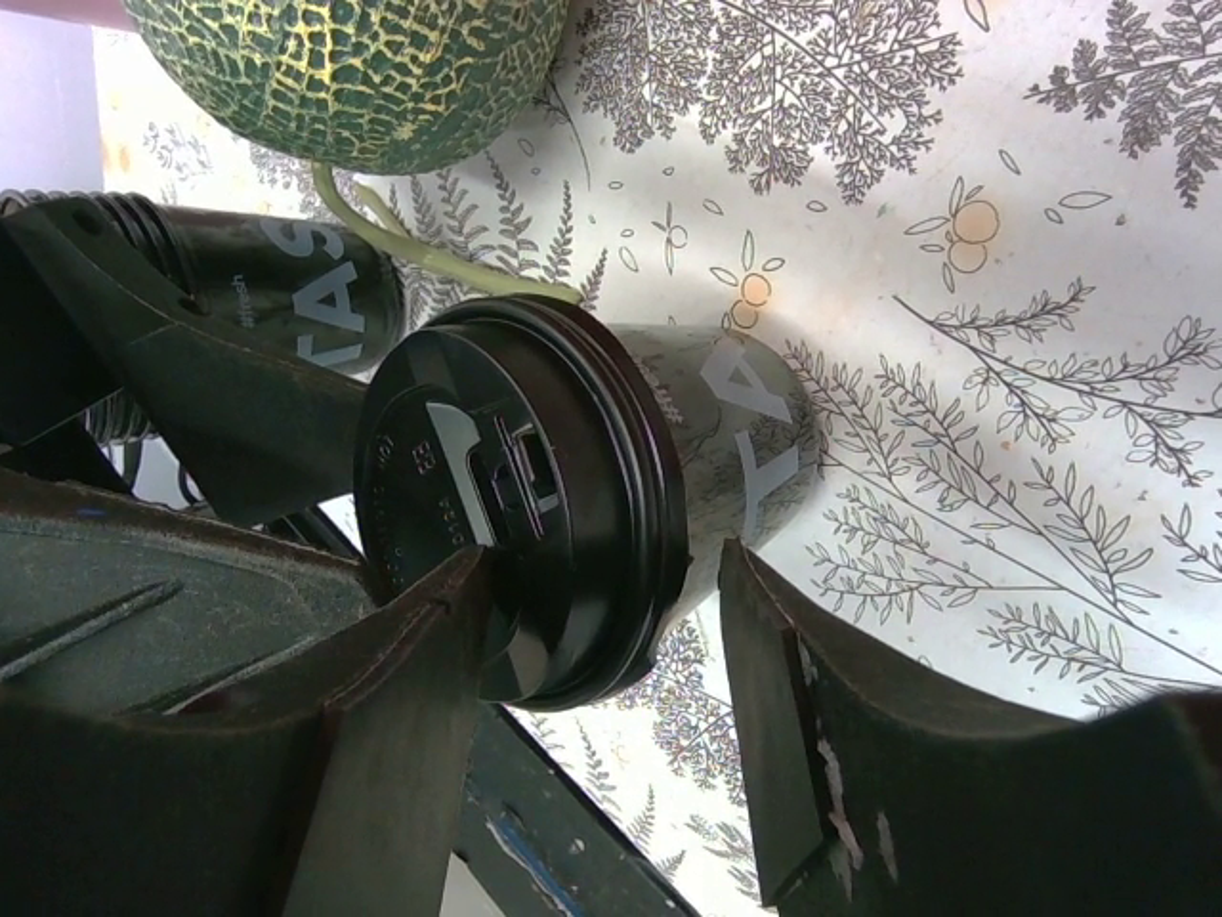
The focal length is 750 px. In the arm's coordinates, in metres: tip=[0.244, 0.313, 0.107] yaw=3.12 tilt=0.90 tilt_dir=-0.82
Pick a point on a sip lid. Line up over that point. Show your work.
Sip lid: at (516, 434)
Where the gripper would land: (604, 563)
Offset right in the image ~ -0.007 m
Offset up in the image ~ 0.028 m
Image right, in the arm's axes = (cos(yaw), sin(yaw)) = (cos(3.12), sin(3.12)) = (-1.000, 0.022)
Image up, in the arm's axes = (-sin(yaw), cos(yaw)) = (-0.022, -1.000)
Move = offset right * image right + offset up * image up = -0.007 * (-1.000, 0.022) + 0.028 * (-0.022, -1.000) = (0.006, -0.028) m
Target = tip + move = (0.244, 0.313) + (0.006, -0.028) = (0.250, 0.285) m
Length of the move = sqrt(0.006**2 + (-0.028)**2) = 0.029 m
Lined up before moving (within 0.02 m)? 0.029 >= 0.02, so no
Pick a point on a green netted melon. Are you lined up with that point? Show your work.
Green netted melon: at (379, 86)
Where the gripper would land: (604, 563)
Offset right in the image ~ -0.078 m
Offset up in the image ~ 0.098 m
Image right, in the arm's axes = (cos(yaw), sin(yaw)) = (cos(3.12), sin(3.12)) = (-1.000, 0.022)
Image up, in the arm's axes = (-sin(yaw), cos(yaw)) = (-0.022, -1.000)
Move = offset right * image right + offset up * image up = -0.078 * (-1.000, 0.022) + 0.098 * (-0.022, -1.000) = (0.076, -0.100) m
Target = tip + move = (0.244, 0.313) + (0.076, -0.100) = (0.320, 0.213) m
Length of the move = sqrt(0.076**2 + (-0.100)**2) = 0.126 m
Lined up (within 0.02 m)? 0.126 >= 0.02, so no
